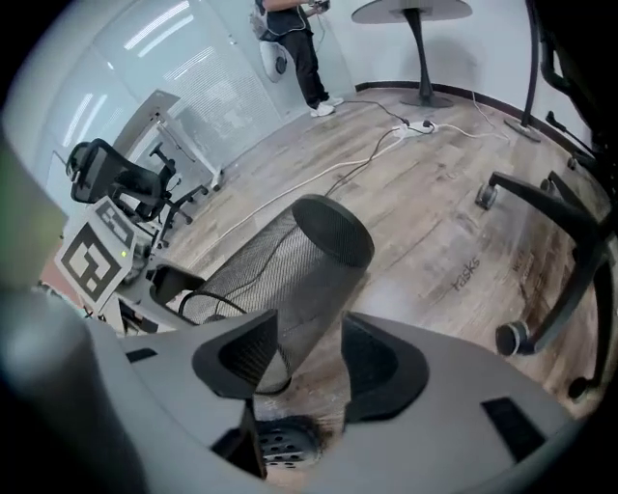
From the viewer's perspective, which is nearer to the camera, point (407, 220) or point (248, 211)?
point (407, 220)

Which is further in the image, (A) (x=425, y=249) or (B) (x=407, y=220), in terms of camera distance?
(B) (x=407, y=220)

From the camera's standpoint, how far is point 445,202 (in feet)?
1.043

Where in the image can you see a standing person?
(299, 43)

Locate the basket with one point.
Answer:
(289, 270)

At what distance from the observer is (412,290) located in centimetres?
26.3

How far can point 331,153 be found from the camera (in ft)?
2.109

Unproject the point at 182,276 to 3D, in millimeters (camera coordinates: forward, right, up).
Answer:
(189, -209, -54)

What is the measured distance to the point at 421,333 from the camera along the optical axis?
0.171 feet

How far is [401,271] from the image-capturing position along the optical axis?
0.956 feet

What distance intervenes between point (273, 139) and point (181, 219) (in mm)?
1188

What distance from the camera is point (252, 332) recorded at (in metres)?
0.066

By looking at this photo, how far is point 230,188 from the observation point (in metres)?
0.923

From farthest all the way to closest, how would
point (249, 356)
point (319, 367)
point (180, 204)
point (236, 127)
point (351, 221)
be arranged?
point (236, 127), point (180, 204), point (319, 367), point (351, 221), point (249, 356)

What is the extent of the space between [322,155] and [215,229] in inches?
26.56

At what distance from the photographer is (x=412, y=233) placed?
0.320 m

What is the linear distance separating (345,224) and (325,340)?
0.246 metres

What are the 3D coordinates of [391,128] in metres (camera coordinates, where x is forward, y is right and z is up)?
(0.593, 0.420, 0.601)

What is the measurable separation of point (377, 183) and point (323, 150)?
1.335 feet
